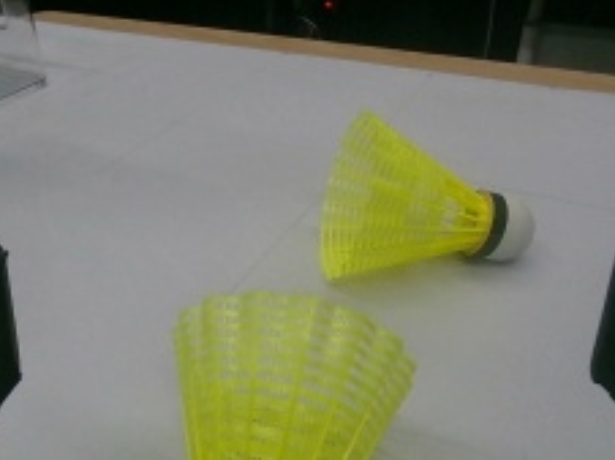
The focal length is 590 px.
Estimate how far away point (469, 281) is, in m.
0.231
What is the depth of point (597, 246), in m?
0.245
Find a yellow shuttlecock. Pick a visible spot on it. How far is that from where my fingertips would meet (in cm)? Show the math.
Where the fingertips would meet: at (301, 282), depth ≈ 11.2 cm
Yellow shuttlecock: at (292, 368), depth ≈ 13.2 cm
Forward = object depth − fingertip depth = 13.2 − 11.2 = 2.0 cm
Right of the fingertips ≈ 0.0 cm
Down from the fingertips ≈ 2.0 cm
Total distance = √(forward² + right² + down²) = √(2.0² + 0.0² + 2.0²) = 2.8 cm
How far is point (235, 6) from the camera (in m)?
1.539
